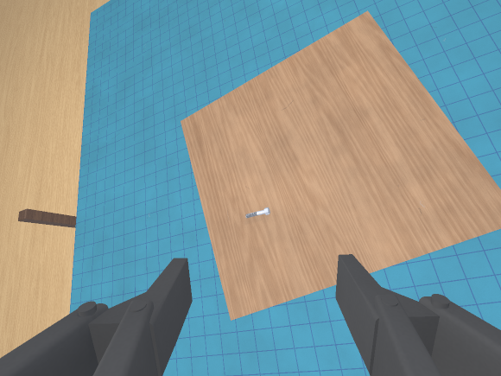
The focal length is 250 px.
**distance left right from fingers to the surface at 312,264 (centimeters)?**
Right by 5.4 cm

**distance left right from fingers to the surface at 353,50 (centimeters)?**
Right by 11.5 cm

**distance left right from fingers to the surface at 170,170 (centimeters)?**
Left by 13.4 cm

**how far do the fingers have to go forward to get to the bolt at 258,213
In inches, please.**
About 7.2 in

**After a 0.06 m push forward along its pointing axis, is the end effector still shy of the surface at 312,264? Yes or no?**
Yes

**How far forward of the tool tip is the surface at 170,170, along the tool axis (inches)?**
About 10.7 in

